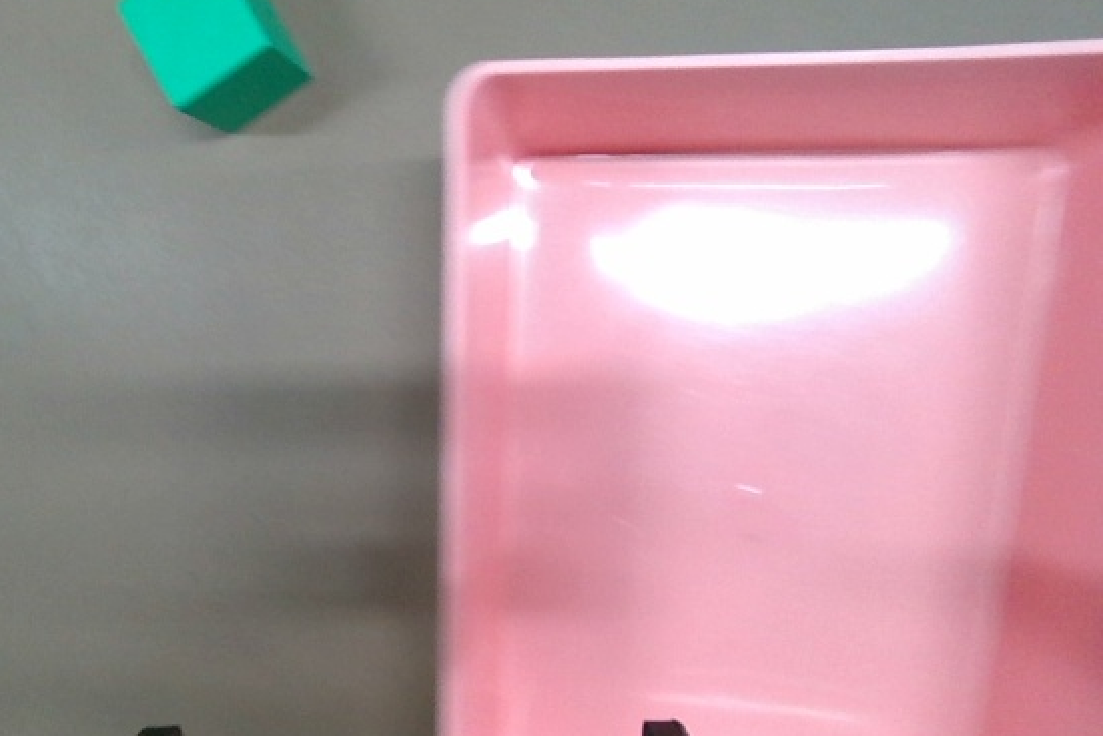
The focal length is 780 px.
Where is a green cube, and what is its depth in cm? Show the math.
Location: (213, 41)
Edge pixels: (153, 73), (272, 8)
Apparent span = sqrt((272 - 153)^2 + (73 - 8)^2) = 136 px
True span ≈ 5.8 cm
Distance from the camera = focal length * true span / apparent span = 780 * 5.8 / 136 = 33.3 cm
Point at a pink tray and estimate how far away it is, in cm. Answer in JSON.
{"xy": [775, 349], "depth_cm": 33.9}
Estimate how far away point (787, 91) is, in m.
0.259
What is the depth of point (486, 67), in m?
0.249
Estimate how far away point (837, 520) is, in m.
0.348
